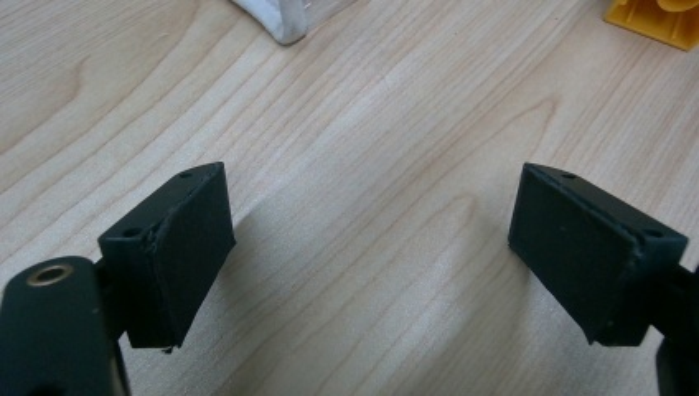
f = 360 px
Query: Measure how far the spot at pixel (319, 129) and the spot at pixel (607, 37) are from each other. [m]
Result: ~0.116 m
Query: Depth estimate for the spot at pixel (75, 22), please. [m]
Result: ~0.131 m
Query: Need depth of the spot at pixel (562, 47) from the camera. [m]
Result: ~0.131 m
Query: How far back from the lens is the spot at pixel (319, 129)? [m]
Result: ~0.114 m
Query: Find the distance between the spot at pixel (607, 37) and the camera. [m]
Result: ~0.134 m
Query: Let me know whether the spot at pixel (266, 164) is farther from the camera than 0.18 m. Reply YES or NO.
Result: NO
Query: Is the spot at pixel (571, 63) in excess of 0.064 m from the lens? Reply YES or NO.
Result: YES
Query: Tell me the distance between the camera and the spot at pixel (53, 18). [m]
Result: ~0.131 m
